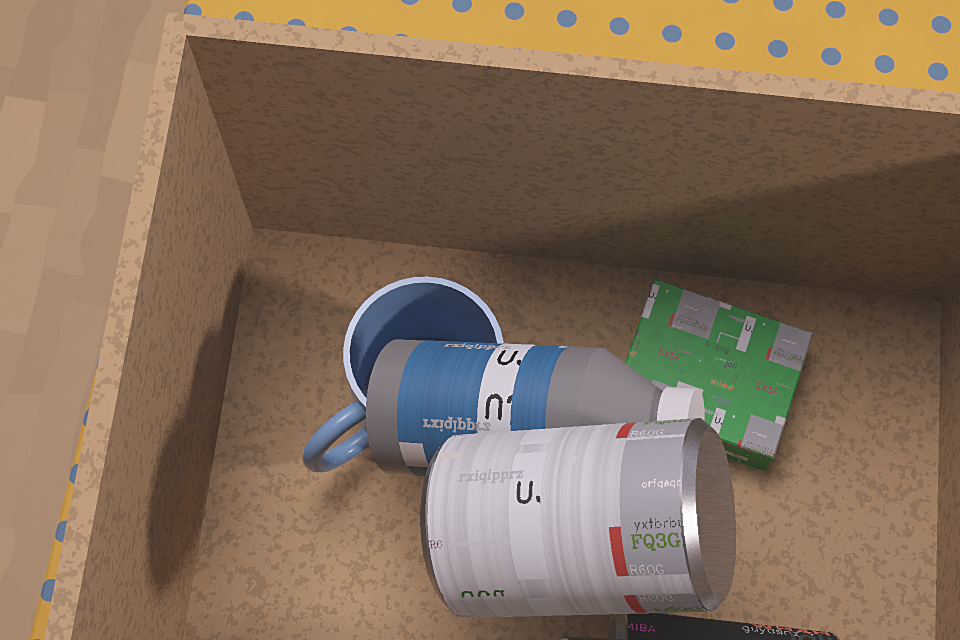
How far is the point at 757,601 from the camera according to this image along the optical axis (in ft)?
2.653

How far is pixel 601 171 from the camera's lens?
0.751m

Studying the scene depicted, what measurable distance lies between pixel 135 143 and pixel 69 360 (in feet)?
0.798

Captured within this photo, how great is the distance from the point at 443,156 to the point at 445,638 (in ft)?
0.803

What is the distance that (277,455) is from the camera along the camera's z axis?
83.1 centimetres

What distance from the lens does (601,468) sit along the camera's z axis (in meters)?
0.592

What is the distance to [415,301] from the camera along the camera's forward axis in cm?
79.3

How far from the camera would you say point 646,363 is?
81.9 cm

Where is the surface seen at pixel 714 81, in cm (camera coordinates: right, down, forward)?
(9.8, -10.0, 66.2)

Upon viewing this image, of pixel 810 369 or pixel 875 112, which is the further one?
pixel 810 369

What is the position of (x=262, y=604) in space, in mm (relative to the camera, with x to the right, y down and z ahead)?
(-111, 145, 806)

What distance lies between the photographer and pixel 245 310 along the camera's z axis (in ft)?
2.812

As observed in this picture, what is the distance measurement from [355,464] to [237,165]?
168mm

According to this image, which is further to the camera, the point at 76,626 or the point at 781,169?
the point at 781,169

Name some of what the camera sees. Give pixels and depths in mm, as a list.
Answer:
- bottle (501, 395): 667 mm

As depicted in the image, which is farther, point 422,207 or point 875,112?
point 422,207

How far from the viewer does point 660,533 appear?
22.68 inches

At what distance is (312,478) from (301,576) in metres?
0.052
